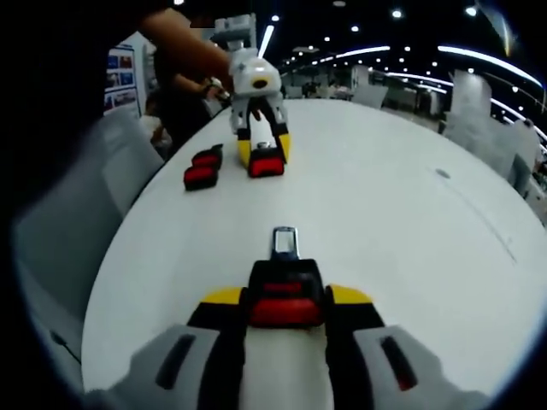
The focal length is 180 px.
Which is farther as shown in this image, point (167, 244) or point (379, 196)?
point (379, 196)

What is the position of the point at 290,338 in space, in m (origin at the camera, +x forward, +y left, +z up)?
(0.099, -0.007, -0.087)

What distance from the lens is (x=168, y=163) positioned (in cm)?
37.0

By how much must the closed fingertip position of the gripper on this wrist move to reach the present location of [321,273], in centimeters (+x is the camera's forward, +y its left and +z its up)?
(1.5, -3.1, 0.9)

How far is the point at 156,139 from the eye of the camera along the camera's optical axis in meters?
1.433

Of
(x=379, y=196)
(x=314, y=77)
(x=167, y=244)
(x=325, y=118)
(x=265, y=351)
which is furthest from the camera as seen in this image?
(x=314, y=77)

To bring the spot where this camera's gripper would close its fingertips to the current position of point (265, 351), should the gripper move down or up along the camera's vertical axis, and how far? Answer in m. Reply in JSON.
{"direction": "down", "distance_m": 0.032}

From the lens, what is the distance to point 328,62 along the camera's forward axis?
425.2cm

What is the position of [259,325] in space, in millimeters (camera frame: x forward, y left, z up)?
(98, 13, -73)

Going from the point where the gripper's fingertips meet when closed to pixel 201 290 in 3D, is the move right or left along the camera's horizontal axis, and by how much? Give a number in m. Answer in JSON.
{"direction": "left", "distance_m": 0.069}

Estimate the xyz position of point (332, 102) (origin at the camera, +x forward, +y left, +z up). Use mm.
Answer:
(1158, -404, 811)

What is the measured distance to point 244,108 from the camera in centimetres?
26.7

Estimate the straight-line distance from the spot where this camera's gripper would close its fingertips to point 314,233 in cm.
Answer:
7.1

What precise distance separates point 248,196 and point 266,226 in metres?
0.064

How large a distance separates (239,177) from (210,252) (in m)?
0.146

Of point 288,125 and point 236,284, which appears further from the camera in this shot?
point 288,125

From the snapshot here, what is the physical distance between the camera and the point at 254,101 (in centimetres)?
28.1

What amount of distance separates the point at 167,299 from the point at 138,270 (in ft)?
0.195

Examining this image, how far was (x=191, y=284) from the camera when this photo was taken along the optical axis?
0.134 meters

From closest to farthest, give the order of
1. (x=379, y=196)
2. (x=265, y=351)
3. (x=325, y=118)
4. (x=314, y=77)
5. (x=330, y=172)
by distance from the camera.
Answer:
(x=265, y=351), (x=379, y=196), (x=330, y=172), (x=325, y=118), (x=314, y=77)

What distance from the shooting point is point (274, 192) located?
0.237 meters

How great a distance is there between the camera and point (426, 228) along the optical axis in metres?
0.166

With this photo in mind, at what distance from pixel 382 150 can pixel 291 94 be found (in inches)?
198.55

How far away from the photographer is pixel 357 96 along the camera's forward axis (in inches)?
52.42

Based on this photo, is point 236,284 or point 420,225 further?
point 420,225

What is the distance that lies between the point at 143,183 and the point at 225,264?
297 mm

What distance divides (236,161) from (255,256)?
223 mm
